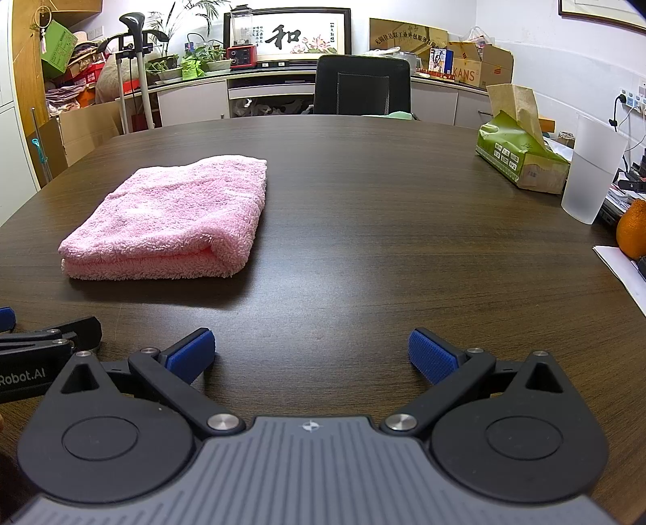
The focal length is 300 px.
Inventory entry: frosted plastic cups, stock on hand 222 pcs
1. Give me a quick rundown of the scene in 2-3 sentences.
A gripper with blue-tipped fingers faces a dark wooden table with a folded cloth on its left side. A tissue pack, a frosted plastic cup and an orange fruit sit toward the right edge. Behind the table are a black chair and a cabinet topped with plants, boxes and framed calligraphy.
2. Who's farther from the camera here, the surface at column 423, row 349 or the black office chair located at column 361, row 85? Return JSON.
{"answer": "black office chair located at column 361, row 85"}
3. In terms of distance to the camera, which is greater: the green tissue box located at column 521, row 158 or the surface at column 166, row 402? Return JSON.
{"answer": "green tissue box located at column 521, row 158"}
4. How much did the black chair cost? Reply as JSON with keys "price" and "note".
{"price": null, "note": "can't tell the price from a photo"}
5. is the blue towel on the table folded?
It's folded, but it's pink, not blue.
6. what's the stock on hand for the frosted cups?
222 pcs
7. How far off is the dark wooden desk located at column 362, row 202 from whoever took this picture, in metres? Return JSON.
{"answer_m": 0.271}
